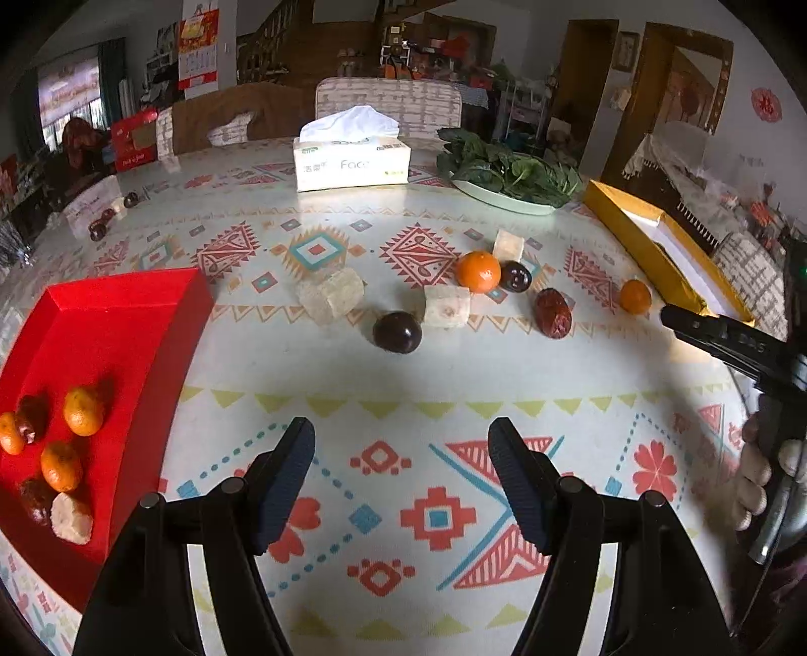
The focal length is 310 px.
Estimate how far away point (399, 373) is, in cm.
18.7
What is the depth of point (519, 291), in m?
0.241
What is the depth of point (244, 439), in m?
0.148
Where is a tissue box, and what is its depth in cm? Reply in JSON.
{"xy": [350, 162], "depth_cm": 31.5}
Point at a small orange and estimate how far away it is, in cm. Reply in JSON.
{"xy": [635, 296], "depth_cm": 23.7}
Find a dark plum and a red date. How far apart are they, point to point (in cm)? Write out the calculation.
Dark plum: at (397, 331), depth ≈ 17.9 cm
Red date: at (554, 313), depth ≈ 20.5 cm
Offset in the image plane ≈ 11.4 cm
Depth offset = 20.5 − 17.9 = 2.6 cm
Straight-line distance = √(offset in the image plane² + depth offset²) = √(11.4² + 2.6²) = 11.7 cm
